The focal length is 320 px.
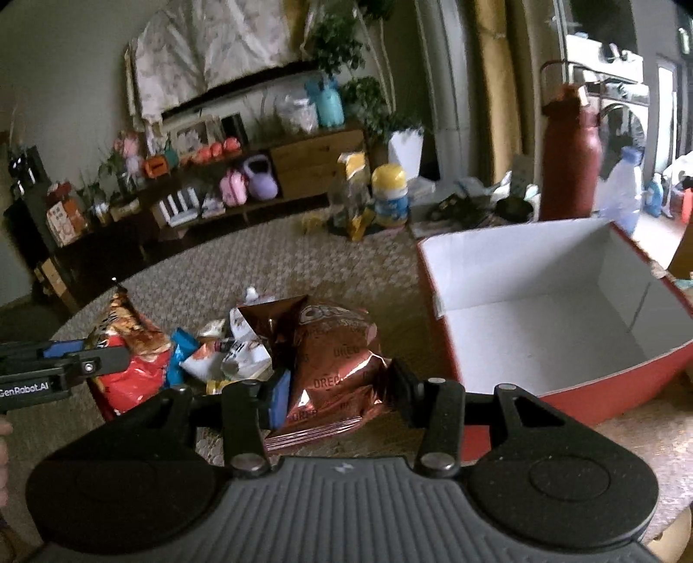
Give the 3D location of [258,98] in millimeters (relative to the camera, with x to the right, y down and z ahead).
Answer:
(-510, -1150, 1661)

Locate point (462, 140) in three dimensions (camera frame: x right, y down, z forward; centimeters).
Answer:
(61.0, -76.2, 146.3)

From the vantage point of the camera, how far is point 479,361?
325 mm

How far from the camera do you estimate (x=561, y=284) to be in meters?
0.36

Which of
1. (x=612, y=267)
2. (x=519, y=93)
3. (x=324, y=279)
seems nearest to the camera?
(x=612, y=267)

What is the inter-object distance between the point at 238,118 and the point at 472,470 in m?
2.03

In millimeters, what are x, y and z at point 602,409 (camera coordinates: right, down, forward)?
(225, 104, 201)

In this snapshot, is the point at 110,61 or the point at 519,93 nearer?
the point at 519,93

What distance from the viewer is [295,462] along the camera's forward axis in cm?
5.6

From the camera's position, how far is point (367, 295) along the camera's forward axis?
1.499 ft

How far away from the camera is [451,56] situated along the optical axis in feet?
3.90

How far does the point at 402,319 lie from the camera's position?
1.329 feet

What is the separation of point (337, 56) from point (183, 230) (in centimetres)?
141.8

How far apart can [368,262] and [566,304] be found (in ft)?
1.00

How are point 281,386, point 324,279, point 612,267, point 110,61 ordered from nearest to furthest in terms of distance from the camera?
point 281,386 < point 612,267 < point 324,279 < point 110,61

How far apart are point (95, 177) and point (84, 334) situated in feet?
6.62

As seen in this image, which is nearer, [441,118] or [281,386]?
[281,386]

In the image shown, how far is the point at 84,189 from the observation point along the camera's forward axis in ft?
5.94

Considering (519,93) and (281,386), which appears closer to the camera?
(281,386)

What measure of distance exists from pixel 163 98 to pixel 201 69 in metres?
0.32

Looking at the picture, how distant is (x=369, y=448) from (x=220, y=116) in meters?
2.03

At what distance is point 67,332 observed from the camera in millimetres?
557

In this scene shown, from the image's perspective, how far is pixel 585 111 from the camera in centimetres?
30.1
